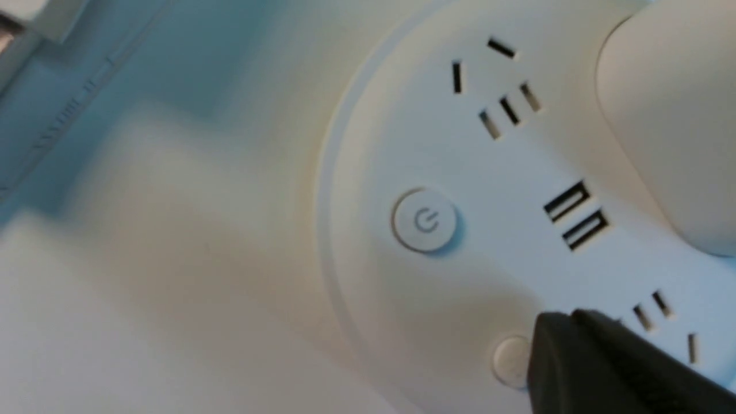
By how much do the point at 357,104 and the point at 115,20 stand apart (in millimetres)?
76

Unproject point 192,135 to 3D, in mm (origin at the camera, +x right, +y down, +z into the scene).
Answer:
(-50, -22, 150)

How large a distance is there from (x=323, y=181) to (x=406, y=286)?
33mm

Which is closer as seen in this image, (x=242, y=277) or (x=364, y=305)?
(x=364, y=305)

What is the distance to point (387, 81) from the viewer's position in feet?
0.426

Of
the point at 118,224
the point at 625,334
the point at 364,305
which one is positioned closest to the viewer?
the point at 625,334

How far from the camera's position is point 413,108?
0.420ft

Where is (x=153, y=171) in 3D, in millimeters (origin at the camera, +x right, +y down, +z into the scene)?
(-61, -11, 148)

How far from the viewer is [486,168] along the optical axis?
128mm

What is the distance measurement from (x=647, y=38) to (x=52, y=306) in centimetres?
16.4

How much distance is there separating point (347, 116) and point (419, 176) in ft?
0.079

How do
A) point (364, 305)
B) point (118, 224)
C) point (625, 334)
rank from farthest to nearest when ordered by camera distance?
point (118, 224) > point (364, 305) > point (625, 334)

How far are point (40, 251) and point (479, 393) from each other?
123 mm

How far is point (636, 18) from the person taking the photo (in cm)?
12.2

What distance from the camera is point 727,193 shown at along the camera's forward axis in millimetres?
109

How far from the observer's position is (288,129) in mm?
153

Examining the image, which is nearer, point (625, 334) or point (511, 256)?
point (625, 334)

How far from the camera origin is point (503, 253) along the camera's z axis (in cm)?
12.7

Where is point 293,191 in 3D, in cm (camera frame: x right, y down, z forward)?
(-2.2, -0.6, 15.2)

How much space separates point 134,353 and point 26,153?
6.3 cm

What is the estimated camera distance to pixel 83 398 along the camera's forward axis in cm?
14.5

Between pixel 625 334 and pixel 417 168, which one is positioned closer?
pixel 625 334

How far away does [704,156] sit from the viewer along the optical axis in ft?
0.356
